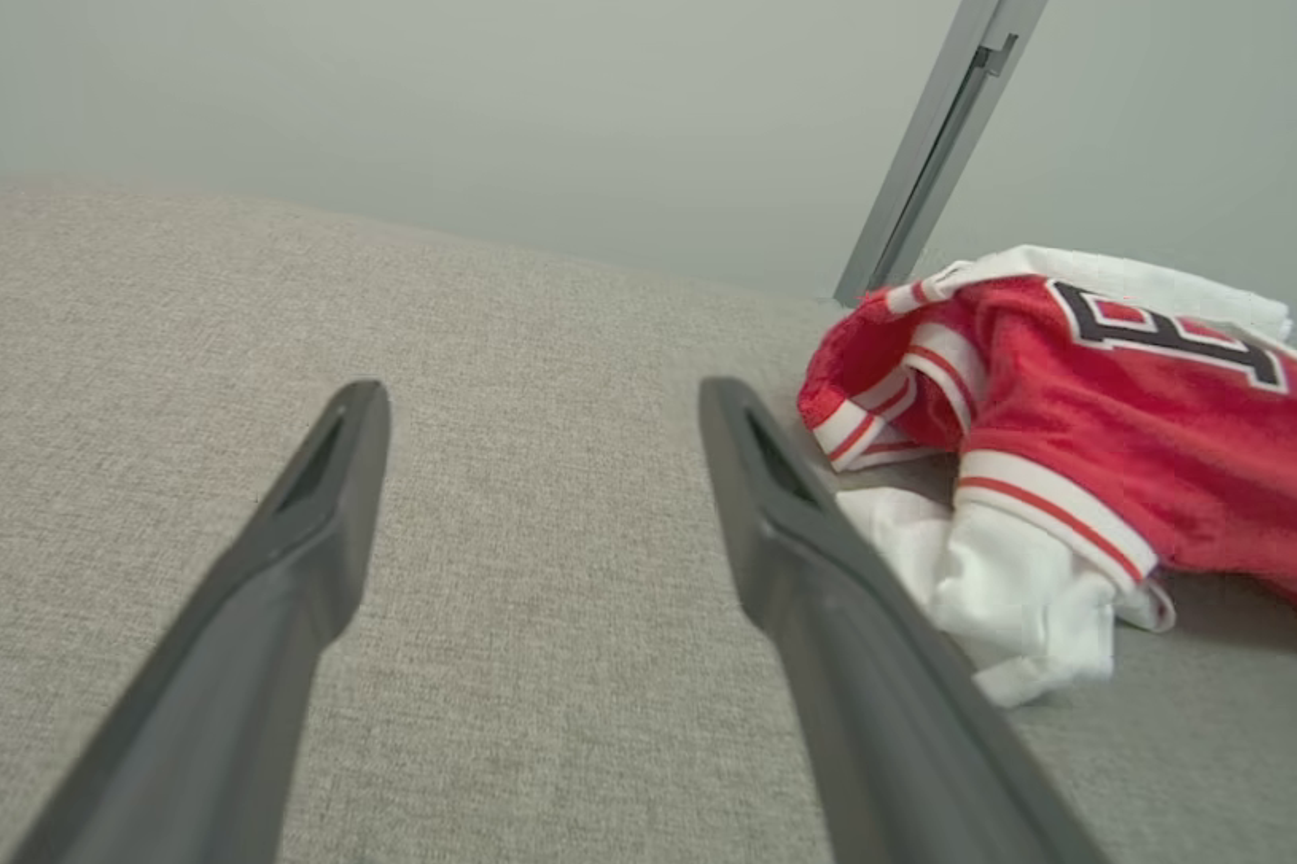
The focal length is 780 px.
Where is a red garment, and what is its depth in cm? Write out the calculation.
Location: (1146, 433)
Endpoints: (1181, 568), (1254, 343)
Apparent span = sqrt((1254 - 1181)^2 + (568 - 343)^2) = 237 px
Actual span ≈ 7.1 cm
Distance = focal length * actual span / apparent span = 780 * 7.1 / 237 = 23.4 cm
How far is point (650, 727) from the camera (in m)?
0.197
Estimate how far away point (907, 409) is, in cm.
27.9
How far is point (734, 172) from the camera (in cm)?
71.4
